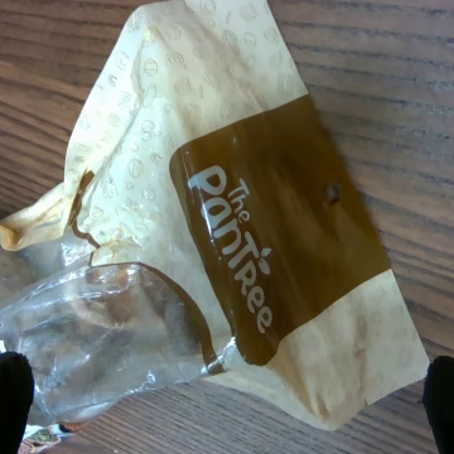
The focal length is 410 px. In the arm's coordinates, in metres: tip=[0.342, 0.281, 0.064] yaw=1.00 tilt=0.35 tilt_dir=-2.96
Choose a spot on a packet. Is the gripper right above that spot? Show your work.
Packet: at (188, 269)
Spot straight below the gripper: (253, 327)
Offset right in the image ≈ -0.022 m
Offset up in the image ≈ 0.016 m
Image right, in the arm's axes = (cos(yaw), sin(yaw)) = (cos(1.00), sin(1.00)) = (0.540, 0.841)
Image up, in the arm's axes = (-sin(yaw), cos(yaw)) = (-0.841, 0.540)
Move = offset right · image right + offset up · image up = -0.022 · (0.540, 0.841) + 0.016 · (-0.841, 0.540) = (-0.025, -0.010) m
Goal = tip + move = (0.342, 0.281) + (-0.025, -0.010) = (0.317, 0.271) m
Length of the move = √((-0.025)² + (-0.010)²) = 0.027 m
Lined up (within 0.02 m)? 0.027 ≥ 0.02, so no
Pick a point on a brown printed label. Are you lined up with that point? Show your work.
Brown printed label: at (283, 232)
Spot straight below the gripper: (253, 327)
Offset right in the image ≈ 0.006 m
Offset up in the image ≈ 0.026 m
Image right, in the arm's axes = (cos(yaw), sin(yaw)) = (cos(1.00), sin(1.00)) = (0.540, 0.841)
Image up, in the arm's axes = (-sin(yaw), cos(yaw)) = (-0.841, 0.540)
Move = offset right · image right + offset up · image up = 0.006 · (0.540, 0.841) + 0.026 · (-0.841, 0.540) = (-0.019, 0.019) m
Goal = tip + move = (0.342, 0.281) + (-0.019, 0.019) = (0.323, 0.300) m
Length of the move = √((-0.019)² + 0.019²) = 0.027 m
Lined up (within 0.02 m)? 0.027 ≥ 0.02, so no
